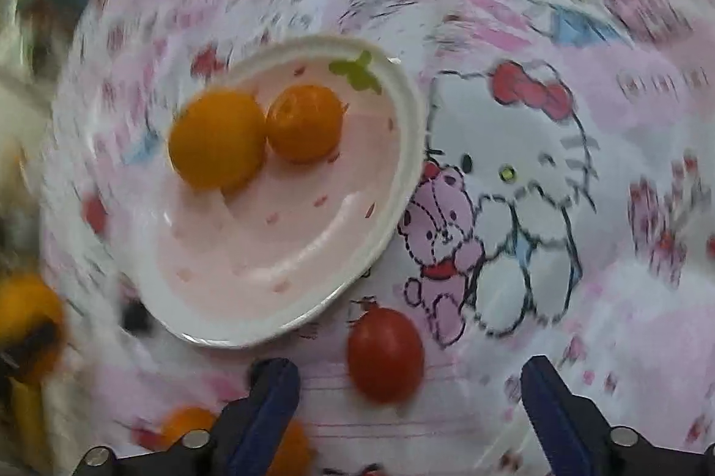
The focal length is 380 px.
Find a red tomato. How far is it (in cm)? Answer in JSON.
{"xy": [386, 354], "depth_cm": 14.0}
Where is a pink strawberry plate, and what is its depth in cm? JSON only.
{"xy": [236, 270], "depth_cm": 19.8}
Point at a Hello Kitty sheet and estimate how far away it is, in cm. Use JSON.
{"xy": [664, 194], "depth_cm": 14.9}
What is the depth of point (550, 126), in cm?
15.6
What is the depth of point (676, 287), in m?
0.14
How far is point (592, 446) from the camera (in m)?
0.07
